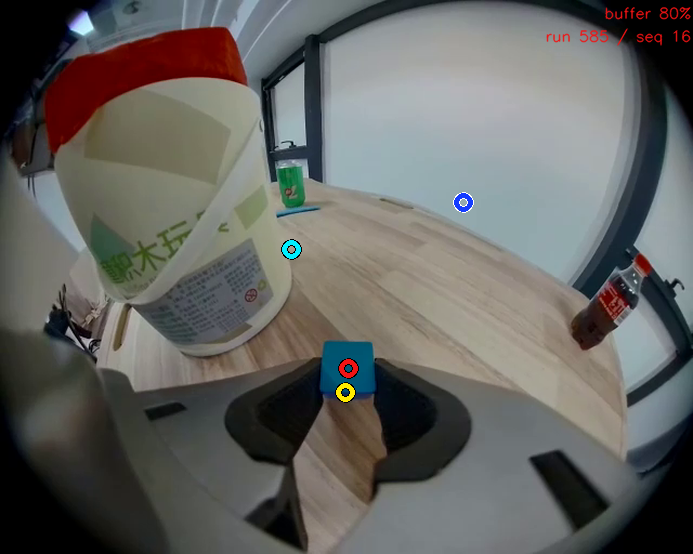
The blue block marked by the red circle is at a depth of 10 centimetres.
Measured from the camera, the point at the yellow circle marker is 9 centimetres away.
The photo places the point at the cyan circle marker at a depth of 26 centimetres.
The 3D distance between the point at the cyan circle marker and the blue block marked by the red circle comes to 21 centimetres.
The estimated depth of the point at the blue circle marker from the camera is 59 centimetres.
